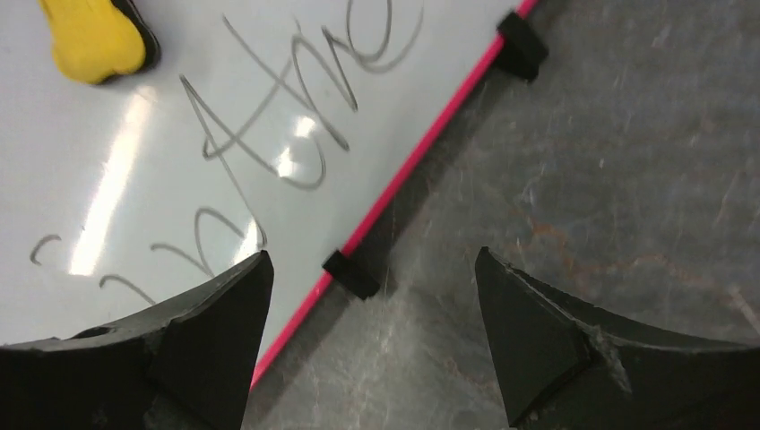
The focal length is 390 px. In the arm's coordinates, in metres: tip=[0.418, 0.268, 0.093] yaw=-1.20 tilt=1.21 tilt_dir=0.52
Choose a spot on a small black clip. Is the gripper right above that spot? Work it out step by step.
Small black clip: at (523, 54)
Where the gripper would land: (425, 284)
Gap right in the image ≈ 0.066 m
Gap up in the image ≈ 0.112 m
Image right, in the arm's axes = (cos(yaw), sin(yaw)) = (cos(-1.20), sin(-1.20)) = (0.362, -0.932)
Image up, in the arm's axes = (-sin(yaw), cos(yaw)) = (0.932, 0.362)
Move = gap right * image right + gap up * image up = 0.066 * (0.362, -0.932) + 0.112 * (0.932, 0.362) = (0.128, -0.021) m
Goal = tip + move = (0.418, 0.268) + (0.128, -0.021) = (0.546, 0.247) m
Distance to move = sqrt(0.128^2 + (-0.021)^2) = 0.130 m
Lined up (within 0.02 m)? 0.130 >= 0.02, so no
